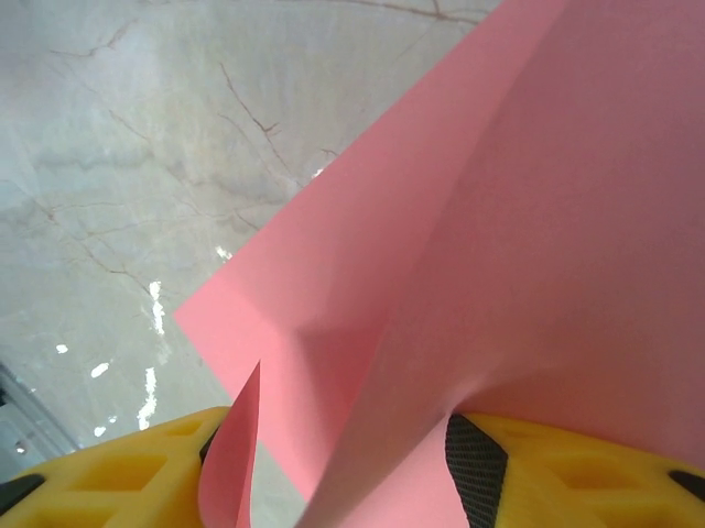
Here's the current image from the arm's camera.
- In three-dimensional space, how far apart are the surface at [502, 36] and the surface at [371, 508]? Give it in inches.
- About 4.5 in.
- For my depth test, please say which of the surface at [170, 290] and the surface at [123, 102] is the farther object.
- The surface at [170, 290].
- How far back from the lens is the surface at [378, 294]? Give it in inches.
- About 3.4 in.
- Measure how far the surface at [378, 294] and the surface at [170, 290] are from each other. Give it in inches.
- About 2.8 in.
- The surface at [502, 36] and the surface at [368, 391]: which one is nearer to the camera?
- The surface at [502, 36].
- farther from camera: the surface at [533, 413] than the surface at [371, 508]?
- No.
